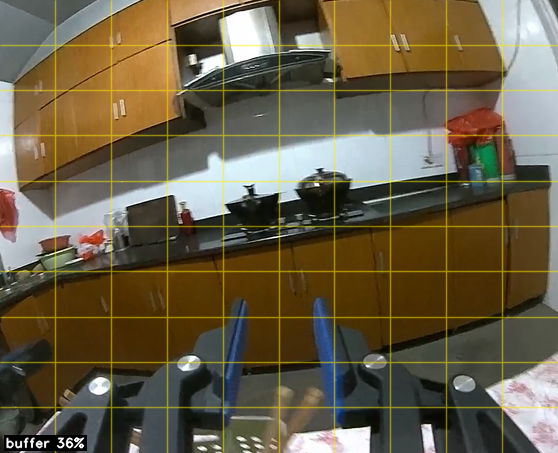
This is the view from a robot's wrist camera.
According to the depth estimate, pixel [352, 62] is 1.40 meters from the camera.
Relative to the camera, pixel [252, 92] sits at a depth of 1.72 meters.
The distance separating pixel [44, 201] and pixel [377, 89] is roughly 2.76 meters.
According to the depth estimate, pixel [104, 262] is 1.61 meters from the camera.
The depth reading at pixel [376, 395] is 0.07 meters.
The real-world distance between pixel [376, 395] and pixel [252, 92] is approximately 1.88 meters.
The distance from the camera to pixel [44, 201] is 2.02 meters.
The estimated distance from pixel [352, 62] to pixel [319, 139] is 0.56 meters.
